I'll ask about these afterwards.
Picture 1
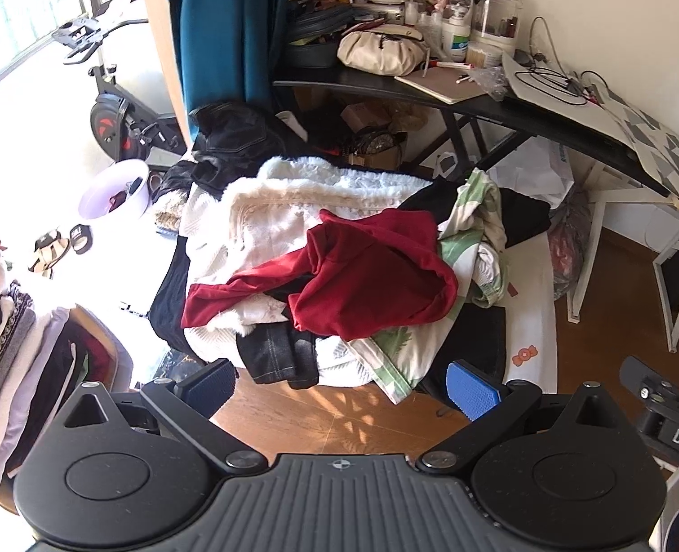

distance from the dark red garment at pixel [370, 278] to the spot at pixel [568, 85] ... 895 mm.
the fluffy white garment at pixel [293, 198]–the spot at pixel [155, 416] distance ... 567 mm.
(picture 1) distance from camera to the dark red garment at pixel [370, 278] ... 461 mm.
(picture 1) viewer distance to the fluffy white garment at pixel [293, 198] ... 610 mm.
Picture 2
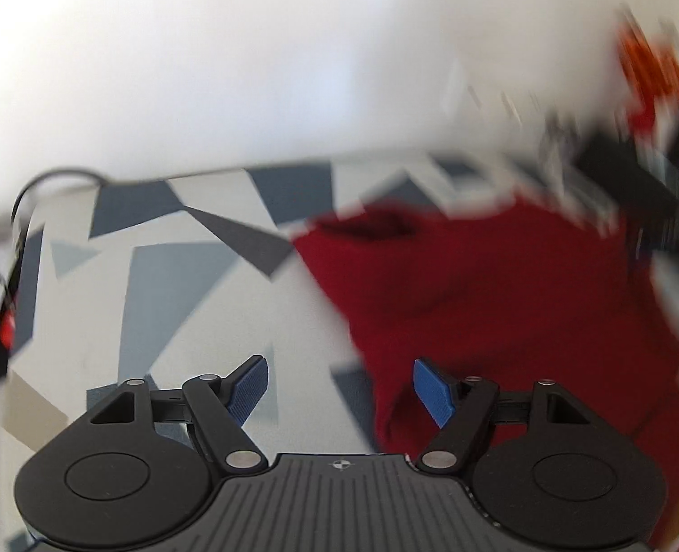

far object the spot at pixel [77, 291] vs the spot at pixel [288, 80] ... The spot at pixel [288, 80].
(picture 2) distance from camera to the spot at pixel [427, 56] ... 351 mm.
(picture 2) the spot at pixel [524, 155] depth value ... 566 mm.
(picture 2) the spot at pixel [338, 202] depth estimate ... 352 mm.
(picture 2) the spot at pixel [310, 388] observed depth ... 208 mm.
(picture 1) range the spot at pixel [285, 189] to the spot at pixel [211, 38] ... 390 mm.
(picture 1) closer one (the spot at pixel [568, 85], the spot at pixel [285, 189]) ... The spot at pixel [285, 189].
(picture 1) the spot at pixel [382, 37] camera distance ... 633 mm.
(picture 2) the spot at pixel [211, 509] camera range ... 44 mm.
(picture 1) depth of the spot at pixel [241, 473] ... 57 mm.
